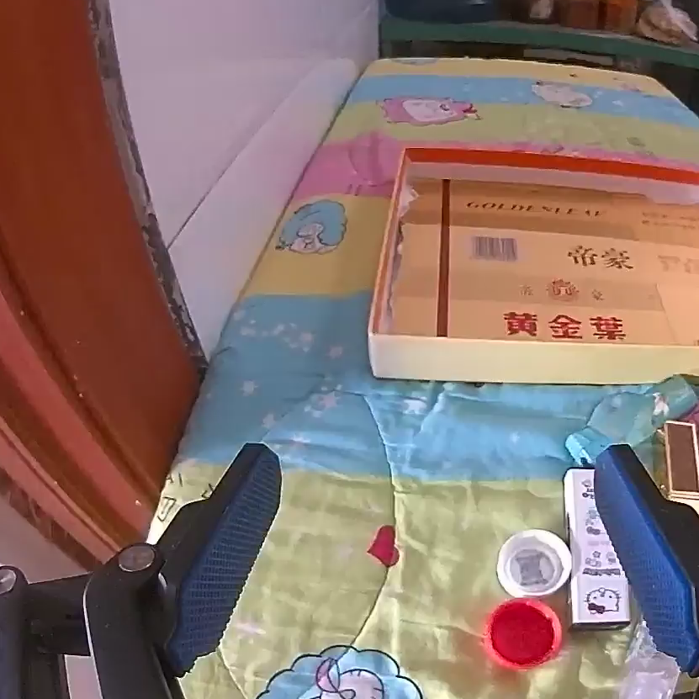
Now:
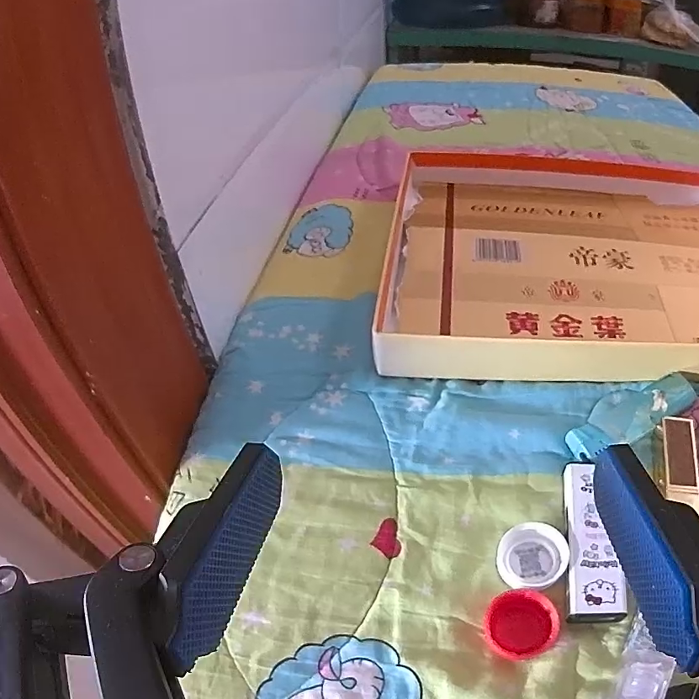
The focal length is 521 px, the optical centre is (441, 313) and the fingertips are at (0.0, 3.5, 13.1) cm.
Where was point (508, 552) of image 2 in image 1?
[509, 559]
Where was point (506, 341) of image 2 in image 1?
[505, 343]
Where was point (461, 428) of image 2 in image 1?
[459, 432]
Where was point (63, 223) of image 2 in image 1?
[46, 221]
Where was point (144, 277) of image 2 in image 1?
[132, 274]
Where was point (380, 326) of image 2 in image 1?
[376, 326]
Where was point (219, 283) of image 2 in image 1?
[210, 280]
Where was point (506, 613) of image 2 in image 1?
[507, 622]
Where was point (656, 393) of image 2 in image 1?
[657, 396]
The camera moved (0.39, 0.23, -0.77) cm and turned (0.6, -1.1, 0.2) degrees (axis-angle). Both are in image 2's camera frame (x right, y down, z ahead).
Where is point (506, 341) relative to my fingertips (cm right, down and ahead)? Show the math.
Same point in image 1: (505, 343)
Lens distortion: small
With the camera's turn undone = (505, 343) rotated by (-0.6, 1.1, -0.2) degrees = (515, 348)
Shift in x = 515 − 506 = 9 px, too small to triangulate
Depth ≈ 26.9 cm
Right of the camera = (x − centre x) × depth / focal length = (506 − 441) × 26.9 / 521 = 3.4 cm
Down from the camera = (y − centre y) × depth / focal length = (341 − 313) × 26.9 / 521 = 1.4 cm
Offset = (right, down, depth) − fingertips = (3.4, 1.4, 26.9) − (0.0, 3.5, 13.1) = (3.4, -2.1, 13.8) cm
Would closing now pinch that exact spot? no
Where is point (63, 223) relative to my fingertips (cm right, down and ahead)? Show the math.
Same point in image 1: (46, 221)
Lens distortion: too large to triangulate
Depth ≈ 16.5 cm
Right of the camera ≈ -15.0 cm
Down from the camera ≈ -3.6 cm
Offset = (right, down, depth) − fingertips = (-15.0, -3.6, 16.5) − (0.0, 3.5, 13.1) = (-15.0, -7.1, 3.4) cm
Would closing now pinch that exact spot? no
